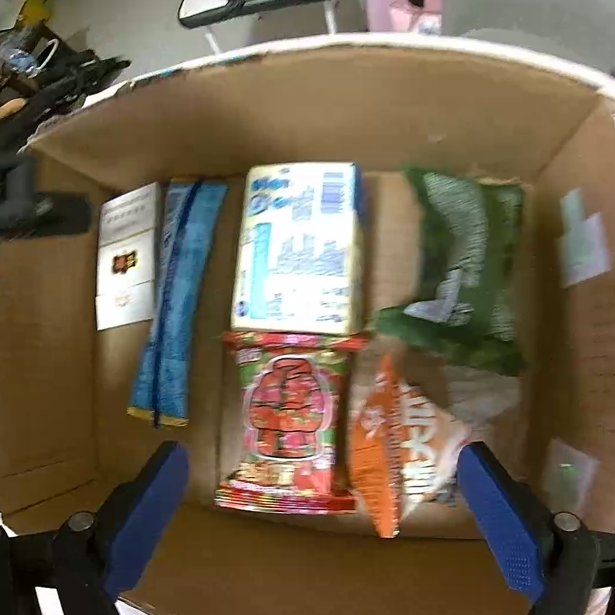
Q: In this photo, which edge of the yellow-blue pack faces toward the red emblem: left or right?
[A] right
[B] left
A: [B] left
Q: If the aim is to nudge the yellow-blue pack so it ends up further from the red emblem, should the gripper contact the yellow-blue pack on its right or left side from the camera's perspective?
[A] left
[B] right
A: [A] left
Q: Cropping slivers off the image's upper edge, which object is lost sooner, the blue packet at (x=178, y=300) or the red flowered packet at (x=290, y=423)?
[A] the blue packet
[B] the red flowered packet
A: [A] the blue packet
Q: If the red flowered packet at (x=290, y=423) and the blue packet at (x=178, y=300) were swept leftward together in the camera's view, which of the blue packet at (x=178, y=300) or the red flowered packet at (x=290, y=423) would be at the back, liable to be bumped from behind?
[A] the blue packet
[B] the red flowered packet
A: [B] the red flowered packet
